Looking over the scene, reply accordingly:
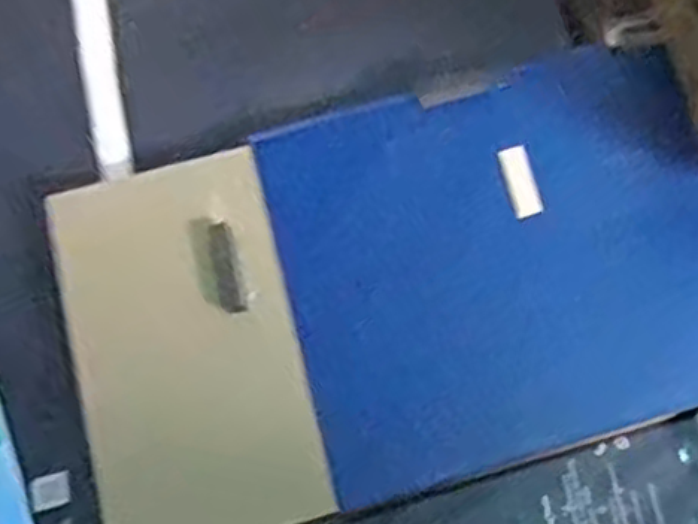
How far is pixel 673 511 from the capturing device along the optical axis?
44.5 cm

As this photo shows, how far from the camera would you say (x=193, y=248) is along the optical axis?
20.66 inches

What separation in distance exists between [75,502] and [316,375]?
0.142 m

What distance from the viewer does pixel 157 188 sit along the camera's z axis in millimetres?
534

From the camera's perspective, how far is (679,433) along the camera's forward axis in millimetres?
456

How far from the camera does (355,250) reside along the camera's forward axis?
1.693 ft

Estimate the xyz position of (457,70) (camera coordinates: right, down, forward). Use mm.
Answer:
(64, -106, 539)

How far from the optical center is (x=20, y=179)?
2.009 feet

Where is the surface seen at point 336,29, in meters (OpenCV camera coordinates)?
(-0.001, -0.133, 0.582)

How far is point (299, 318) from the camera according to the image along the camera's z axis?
508 mm

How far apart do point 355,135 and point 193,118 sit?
105mm

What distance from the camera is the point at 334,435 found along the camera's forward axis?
0.490 m

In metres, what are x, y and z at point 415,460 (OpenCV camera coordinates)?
(0.036, 0.104, 0.490)

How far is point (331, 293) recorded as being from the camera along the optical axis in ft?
1.676

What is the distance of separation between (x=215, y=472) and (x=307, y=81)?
0.743ft

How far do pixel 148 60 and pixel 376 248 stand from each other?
18.8cm
